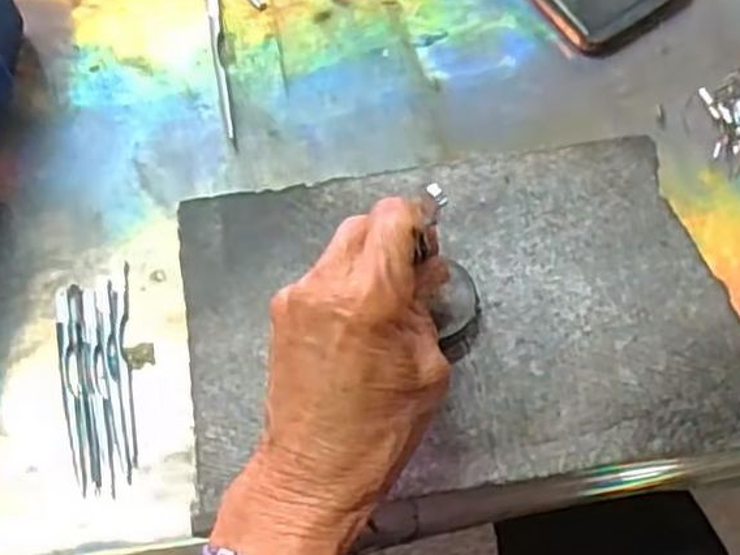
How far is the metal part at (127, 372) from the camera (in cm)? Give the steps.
Opposite edges: (122, 266), (132, 476)
True span ≈ 10.7 cm
Apparent span = sqrt((132 - 122)^2 + (476 - 266)^2) = 210 px
Focal length ≈ 810 px
Depth = focal length * true span / apparent span = 810 * 10.7 / 210 = 41.3 cm
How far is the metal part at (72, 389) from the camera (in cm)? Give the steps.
Opposite edges: (74, 283), (82, 495)
True span ≈ 10.7 cm
Apparent span = sqrt((82 - 74)^2 + (495 - 283)^2) = 212 px
Depth = focal length * true span / apparent span = 810 * 10.7 / 212 = 40.9 cm
